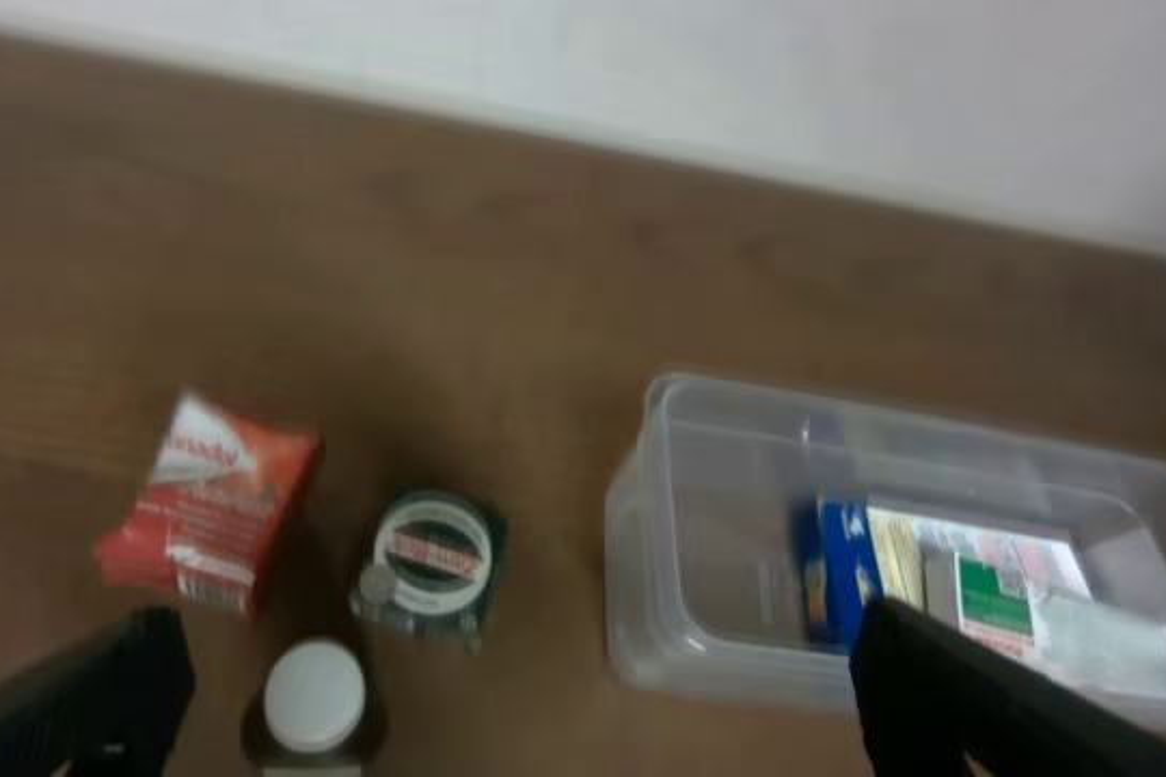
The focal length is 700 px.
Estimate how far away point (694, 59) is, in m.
0.531
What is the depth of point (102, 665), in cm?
7.5
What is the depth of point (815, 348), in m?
0.510
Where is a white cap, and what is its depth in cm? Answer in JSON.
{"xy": [314, 691], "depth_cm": 21.5}
